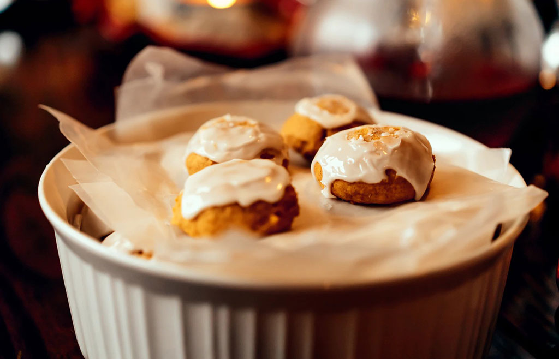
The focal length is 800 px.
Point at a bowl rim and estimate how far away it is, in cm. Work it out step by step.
Pixel: (259, 284)
Endpoints: (54, 231), (504, 250)
Size in the image = √((504 − 54)² + (250 − 231)²) = 450 px
Real size ≈ 19.6 cm
Distance from the camera = focal length × real size ÷ size in the image = 800 × 19.6 ÷ 450 = 34.8 cm
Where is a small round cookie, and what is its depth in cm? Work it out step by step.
Pixel: (237, 198)
Endpoints: (173, 208), (295, 193)
Size in the image = √((295 − 173)² + (208 − 193)²) = 123 px
Real size ≈ 6.0 cm
Distance from the camera = focal length × real size ÷ size in the image = 800 × 6.0 ÷ 123 = 39.0 cm
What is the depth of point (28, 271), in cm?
49.6
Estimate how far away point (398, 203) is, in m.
0.433
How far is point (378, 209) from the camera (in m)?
0.431
